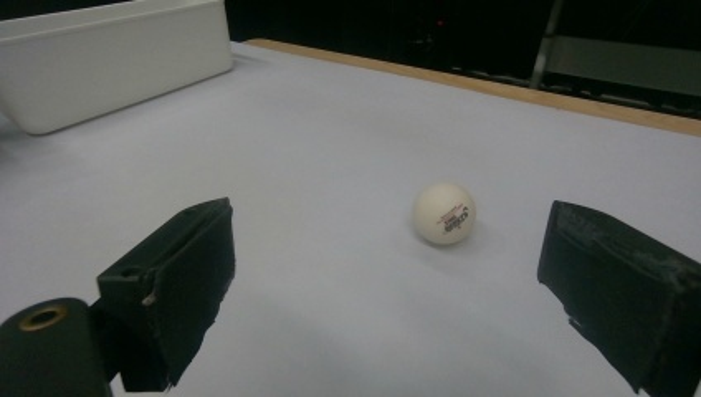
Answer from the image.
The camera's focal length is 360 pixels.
Query: Farther one, the ball at column 445, row 214 or the spot at column 23, row 30?
Result: The spot at column 23, row 30 is more distant.
Query: Farther one, the spot at column 591, row 381 or the spot at column 609, row 131?
Result: The spot at column 609, row 131 is more distant.
Query: Farther one, the spot at column 204, row 124 or the spot at column 242, row 348?
Result: The spot at column 204, row 124 is more distant.
Query: Farther one, the spot at column 298, row 76 or the spot at column 184, row 348?
Result: The spot at column 298, row 76 is more distant.
Query: How distant is the spot at column 204, row 124 from the ball at column 445, row 214? [millimeters]
Result: Just about 292 mm.
